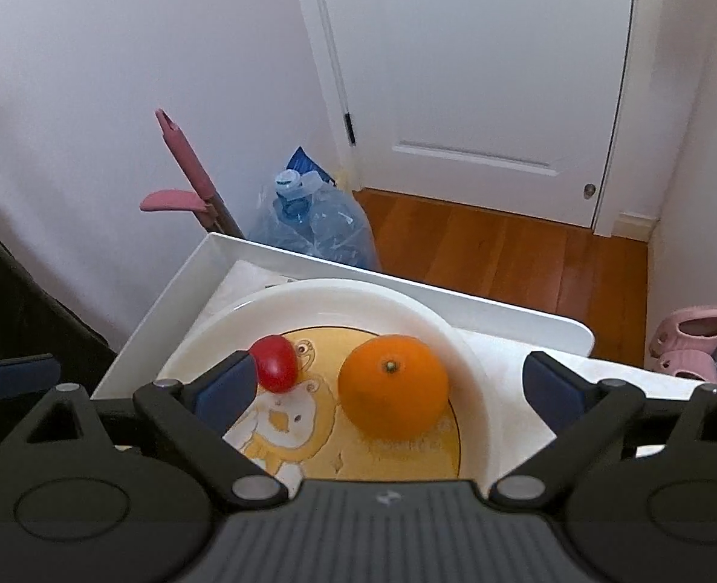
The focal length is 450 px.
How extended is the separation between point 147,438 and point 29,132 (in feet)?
2.250

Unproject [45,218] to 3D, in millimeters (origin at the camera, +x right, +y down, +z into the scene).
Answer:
(-508, -105, 593)

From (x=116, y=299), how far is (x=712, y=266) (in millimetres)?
1110

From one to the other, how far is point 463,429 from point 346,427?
0.066 meters

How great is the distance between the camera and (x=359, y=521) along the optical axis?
0.053m

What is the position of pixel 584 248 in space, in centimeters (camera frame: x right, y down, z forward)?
(66.0, -11.8, 120.3)

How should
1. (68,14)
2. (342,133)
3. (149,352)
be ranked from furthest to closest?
(342,133), (68,14), (149,352)

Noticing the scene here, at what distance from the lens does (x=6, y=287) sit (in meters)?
0.448

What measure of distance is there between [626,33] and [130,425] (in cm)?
106.1

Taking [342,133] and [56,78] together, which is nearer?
[56,78]

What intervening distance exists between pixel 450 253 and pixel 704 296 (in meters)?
0.749

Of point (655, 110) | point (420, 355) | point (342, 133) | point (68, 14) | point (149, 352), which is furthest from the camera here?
point (342, 133)

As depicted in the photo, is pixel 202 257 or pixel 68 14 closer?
pixel 202 257

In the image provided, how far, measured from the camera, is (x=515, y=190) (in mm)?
1239

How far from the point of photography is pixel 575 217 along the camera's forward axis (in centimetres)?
121.8

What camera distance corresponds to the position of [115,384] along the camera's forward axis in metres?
0.262

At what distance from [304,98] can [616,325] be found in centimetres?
104.3

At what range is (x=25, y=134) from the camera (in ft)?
1.686

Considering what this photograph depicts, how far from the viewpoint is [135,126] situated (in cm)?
71.0

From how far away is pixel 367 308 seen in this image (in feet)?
0.897

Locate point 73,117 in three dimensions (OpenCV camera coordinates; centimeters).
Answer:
(-46.7, -26.7, 58.4)

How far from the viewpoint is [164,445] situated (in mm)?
75

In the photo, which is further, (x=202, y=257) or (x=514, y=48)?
(x=514, y=48)
